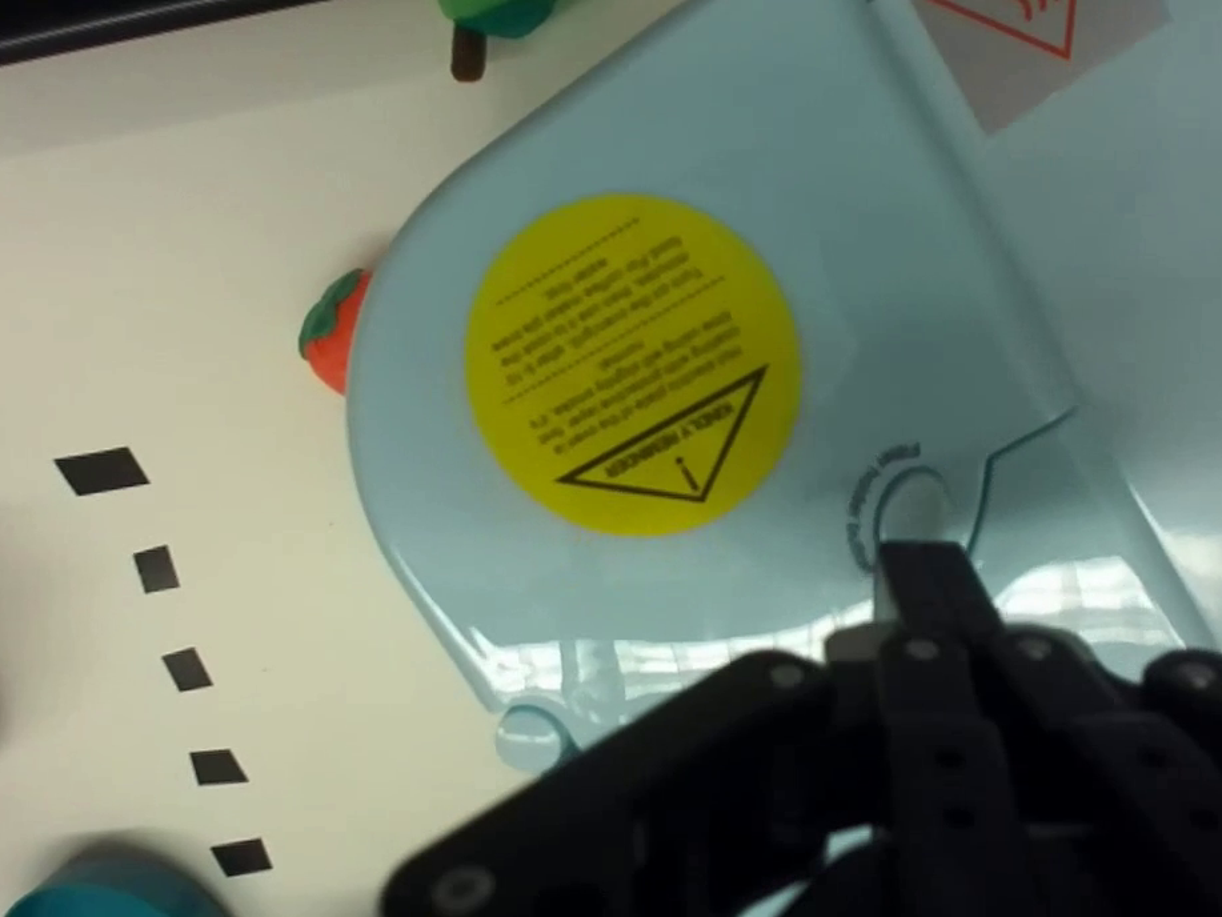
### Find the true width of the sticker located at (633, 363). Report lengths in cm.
About 6.4 centimetres, judging by the image.

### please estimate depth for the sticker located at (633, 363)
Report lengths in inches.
Close to 7.2 inches.

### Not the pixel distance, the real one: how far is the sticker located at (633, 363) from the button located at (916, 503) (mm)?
It's about 59 millimetres.

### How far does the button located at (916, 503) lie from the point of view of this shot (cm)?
Estimated at 18.4 centimetres.

